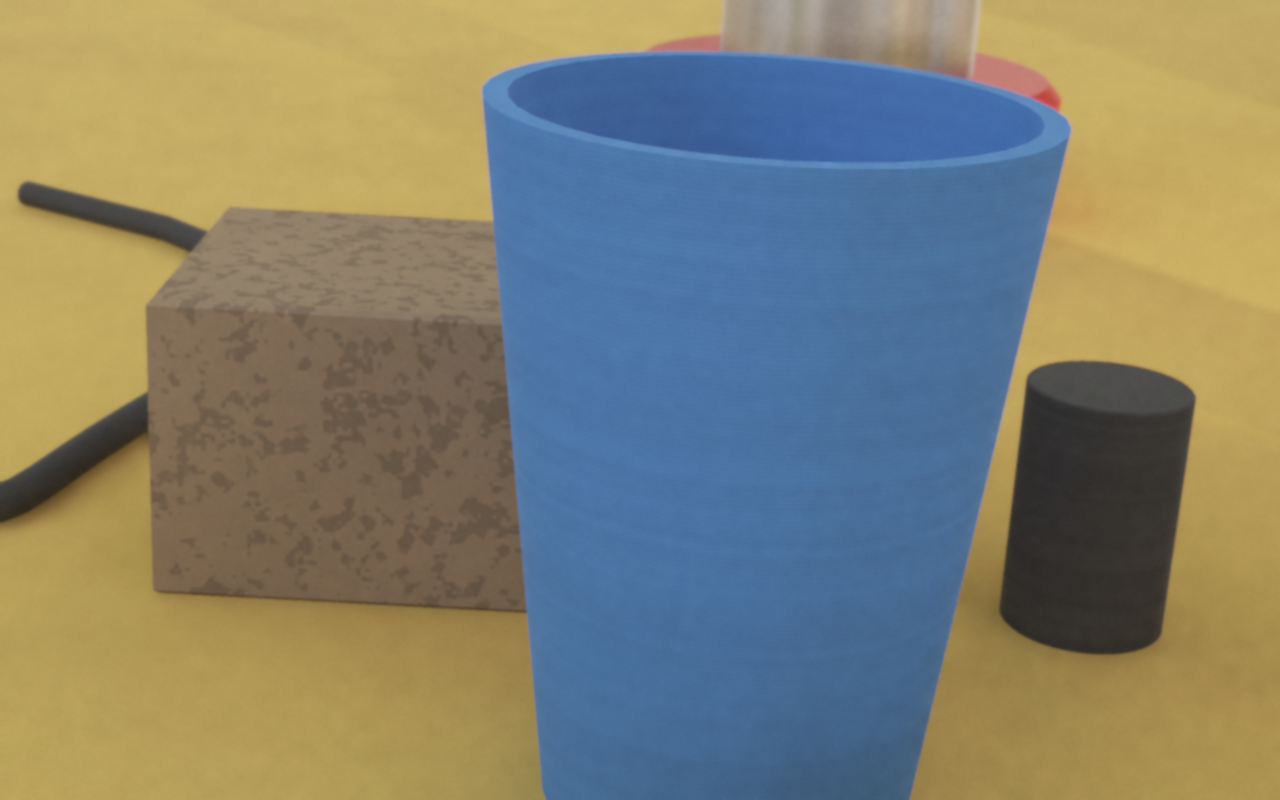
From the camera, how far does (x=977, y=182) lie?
0.721ft

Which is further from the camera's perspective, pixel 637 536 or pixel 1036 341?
pixel 1036 341

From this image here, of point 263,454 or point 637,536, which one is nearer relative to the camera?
point 637,536

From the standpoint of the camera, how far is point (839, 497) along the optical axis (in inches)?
9.06

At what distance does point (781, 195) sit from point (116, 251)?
32.1 centimetres

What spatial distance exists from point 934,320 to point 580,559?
0.165 ft

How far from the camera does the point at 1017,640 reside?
32.1 cm

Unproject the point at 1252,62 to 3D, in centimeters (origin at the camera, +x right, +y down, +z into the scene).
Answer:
(25.4, -14.0, 86.5)

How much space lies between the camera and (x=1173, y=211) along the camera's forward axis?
60.1cm

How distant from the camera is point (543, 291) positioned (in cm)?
23.2

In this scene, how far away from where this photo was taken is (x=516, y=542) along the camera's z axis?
1.038 feet

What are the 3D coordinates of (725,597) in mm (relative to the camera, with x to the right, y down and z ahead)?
(10, 22, 235)

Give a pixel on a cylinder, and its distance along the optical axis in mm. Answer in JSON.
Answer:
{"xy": [1095, 505], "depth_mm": 310}

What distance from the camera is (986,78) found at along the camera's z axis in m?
0.591

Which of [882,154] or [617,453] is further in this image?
[882,154]

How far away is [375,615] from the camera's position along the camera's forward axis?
317mm
